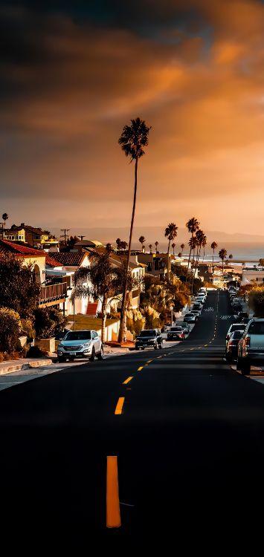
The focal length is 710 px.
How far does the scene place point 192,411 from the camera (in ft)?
44.4

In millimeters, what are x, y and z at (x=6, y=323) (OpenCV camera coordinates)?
(-5921, 2120, 33219)

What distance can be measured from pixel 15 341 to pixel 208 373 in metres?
12.9

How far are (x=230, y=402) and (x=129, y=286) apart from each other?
166 feet

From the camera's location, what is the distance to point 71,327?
60438 mm

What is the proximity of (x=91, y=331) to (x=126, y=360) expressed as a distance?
2.39m

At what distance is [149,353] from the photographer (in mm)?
48281

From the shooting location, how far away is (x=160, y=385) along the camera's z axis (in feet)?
62.3

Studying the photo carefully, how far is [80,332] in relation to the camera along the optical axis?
3591 centimetres

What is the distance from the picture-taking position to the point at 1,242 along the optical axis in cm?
5856

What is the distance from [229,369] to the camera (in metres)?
27.1

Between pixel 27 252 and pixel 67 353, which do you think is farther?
pixel 27 252

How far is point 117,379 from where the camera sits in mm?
21516

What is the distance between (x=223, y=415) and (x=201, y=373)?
11374mm

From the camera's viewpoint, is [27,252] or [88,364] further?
[27,252]

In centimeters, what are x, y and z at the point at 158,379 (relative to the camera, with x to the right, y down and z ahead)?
(78, 303, 2106)

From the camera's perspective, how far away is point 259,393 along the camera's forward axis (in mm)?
16891

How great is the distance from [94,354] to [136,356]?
6.99 m

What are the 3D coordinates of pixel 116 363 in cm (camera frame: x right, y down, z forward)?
(-71, 388, 3212)

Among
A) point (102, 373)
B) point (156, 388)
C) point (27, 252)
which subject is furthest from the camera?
point (27, 252)

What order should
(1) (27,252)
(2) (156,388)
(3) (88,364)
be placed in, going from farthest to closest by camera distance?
(1) (27,252), (3) (88,364), (2) (156,388)

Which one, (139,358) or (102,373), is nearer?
(102,373)

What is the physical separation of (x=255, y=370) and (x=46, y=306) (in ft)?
103
